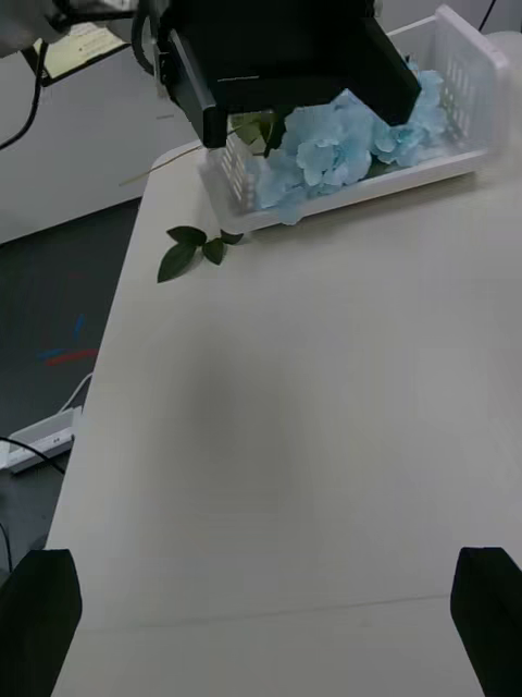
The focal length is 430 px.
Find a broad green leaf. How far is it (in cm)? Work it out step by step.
Location: (176, 259)
Edges: (157, 279), (192, 244)
Apparent span = √((192 - 157)² + (279 - 244)²) = 49 px
Actual span ≈ 7.2 cm
Distance from the camera = focal length · actual span / apparent span = 430 · 7.2 / 49 = 63.2 cm
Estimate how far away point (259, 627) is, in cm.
29.7
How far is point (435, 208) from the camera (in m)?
0.519
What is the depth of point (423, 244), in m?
0.486
